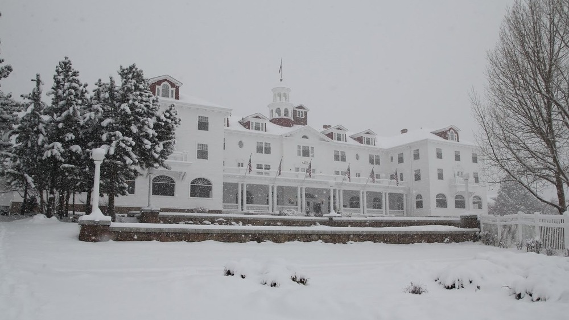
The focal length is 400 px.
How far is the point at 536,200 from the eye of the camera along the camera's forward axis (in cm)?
5562

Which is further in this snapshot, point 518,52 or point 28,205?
point 28,205

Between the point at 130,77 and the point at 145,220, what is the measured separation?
843 centimetres

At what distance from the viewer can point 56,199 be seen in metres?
30.3

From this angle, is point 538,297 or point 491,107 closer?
point 538,297

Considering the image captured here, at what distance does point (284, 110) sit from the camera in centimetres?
4547

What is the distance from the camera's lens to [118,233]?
13617 mm

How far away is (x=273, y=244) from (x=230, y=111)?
1964 cm

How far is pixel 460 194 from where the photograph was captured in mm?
42562

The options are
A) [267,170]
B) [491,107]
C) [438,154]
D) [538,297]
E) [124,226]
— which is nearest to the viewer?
[538,297]

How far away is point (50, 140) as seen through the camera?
22125 millimetres

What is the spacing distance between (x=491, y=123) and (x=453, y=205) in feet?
91.6

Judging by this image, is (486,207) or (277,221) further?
(486,207)

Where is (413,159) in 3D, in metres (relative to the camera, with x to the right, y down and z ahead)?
(13.91, -0.09, 43.56)

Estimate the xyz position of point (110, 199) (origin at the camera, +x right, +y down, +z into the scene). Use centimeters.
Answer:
(-925, 207, 2147)

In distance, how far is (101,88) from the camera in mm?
23375

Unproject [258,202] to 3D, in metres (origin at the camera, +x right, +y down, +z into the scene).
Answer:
(-2.52, 4.18, 39.31)

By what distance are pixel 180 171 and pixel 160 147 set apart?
25.7 ft

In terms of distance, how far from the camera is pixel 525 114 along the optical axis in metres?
15.0

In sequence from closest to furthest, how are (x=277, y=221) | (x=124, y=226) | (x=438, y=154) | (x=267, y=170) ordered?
1. (x=124, y=226)
2. (x=277, y=221)
3. (x=267, y=170)
4. (x=438, y=154)

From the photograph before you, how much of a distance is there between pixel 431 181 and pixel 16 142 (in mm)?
35334

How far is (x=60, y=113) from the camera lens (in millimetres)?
22375

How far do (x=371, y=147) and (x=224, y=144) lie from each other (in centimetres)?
1745
